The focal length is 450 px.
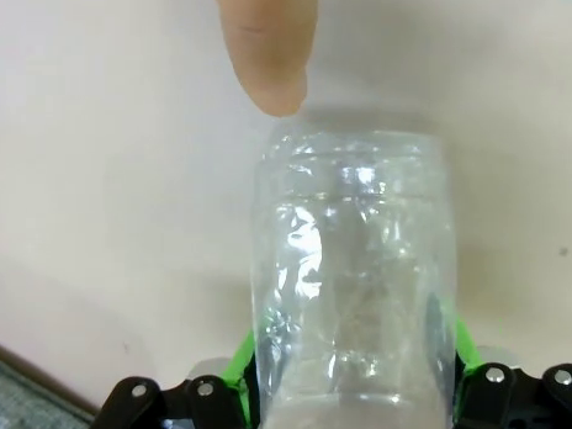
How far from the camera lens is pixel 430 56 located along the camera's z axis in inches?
5.90

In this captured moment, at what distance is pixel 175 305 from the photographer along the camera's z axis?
0.186 metres

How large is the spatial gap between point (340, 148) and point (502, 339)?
0.116 meters

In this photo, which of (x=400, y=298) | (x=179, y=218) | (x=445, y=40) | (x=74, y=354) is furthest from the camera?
(x=74, y=354)

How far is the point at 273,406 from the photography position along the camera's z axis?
11.4 centimetres

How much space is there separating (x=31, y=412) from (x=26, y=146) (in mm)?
130

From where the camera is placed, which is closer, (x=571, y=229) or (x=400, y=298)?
(x=400, y=298)

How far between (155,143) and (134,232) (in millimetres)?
38

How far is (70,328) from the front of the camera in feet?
0.647

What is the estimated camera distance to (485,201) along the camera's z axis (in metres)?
0.160

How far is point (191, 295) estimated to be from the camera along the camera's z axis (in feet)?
0.603

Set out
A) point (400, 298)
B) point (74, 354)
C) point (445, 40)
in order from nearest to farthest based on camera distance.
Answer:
1. point (400, 298)
2. point (445, 40)
3. point (74, 354)

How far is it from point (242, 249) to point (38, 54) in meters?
0.122

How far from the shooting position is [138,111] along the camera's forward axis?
168 mm

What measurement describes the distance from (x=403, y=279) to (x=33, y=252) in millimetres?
167

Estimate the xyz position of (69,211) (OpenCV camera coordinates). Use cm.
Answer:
(-9.4, -0.1, 18.2)

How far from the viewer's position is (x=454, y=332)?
0.113 meters

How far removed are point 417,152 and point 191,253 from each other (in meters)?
0.099

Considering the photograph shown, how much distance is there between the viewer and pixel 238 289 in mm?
180

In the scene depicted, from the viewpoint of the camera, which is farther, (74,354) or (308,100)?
(74,354)

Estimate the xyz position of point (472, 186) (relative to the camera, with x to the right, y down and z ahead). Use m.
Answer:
(0.069, -0.010, 0.159)

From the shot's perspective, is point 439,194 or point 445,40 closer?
point 439,194

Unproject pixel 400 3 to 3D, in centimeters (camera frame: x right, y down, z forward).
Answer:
(4.0, -7.6, 14.7)
